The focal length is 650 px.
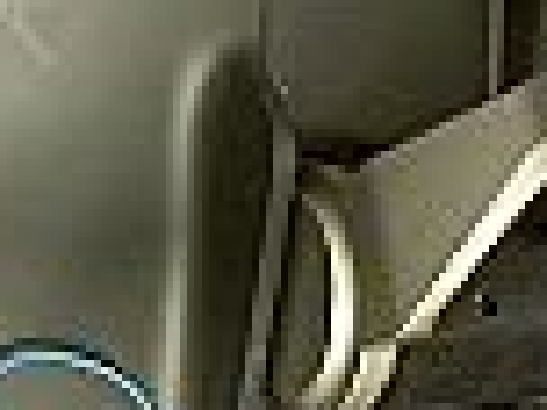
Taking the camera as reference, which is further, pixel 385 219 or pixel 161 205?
pixel 161 205

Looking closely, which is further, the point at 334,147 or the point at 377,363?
the point at 334,147

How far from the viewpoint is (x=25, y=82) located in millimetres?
285

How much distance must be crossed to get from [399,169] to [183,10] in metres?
0.130

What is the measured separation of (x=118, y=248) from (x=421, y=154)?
0.484 ft

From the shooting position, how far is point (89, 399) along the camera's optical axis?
306 millimetres

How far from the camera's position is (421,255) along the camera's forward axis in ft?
0.795

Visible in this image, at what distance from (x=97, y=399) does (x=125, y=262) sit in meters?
0.067

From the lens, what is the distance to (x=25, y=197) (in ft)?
0.946

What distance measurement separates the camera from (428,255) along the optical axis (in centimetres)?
23.9

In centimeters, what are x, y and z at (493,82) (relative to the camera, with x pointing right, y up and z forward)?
(14.6, 8.1, 42.9)

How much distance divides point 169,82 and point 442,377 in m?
0.186

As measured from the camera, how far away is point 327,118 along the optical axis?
38.3 cm

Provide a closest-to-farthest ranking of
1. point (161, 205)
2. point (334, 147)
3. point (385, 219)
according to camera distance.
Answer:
point (385, 219)
point (161, 205)
point (334, 147)

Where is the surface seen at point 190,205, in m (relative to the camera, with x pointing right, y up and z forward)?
(-0.039, 0.000, 0.313)

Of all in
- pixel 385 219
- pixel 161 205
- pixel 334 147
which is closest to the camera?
pixel 385 219

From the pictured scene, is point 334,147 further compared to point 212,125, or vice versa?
point 334,147

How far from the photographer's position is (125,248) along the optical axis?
30.8cm

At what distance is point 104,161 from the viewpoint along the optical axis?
30.1cm

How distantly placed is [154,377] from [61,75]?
5.83 inches

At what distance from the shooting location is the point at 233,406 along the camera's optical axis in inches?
12.27

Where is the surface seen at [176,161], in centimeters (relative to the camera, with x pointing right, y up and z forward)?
(-4.5, 2.0, 31.2)

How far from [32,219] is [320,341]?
0.449ft
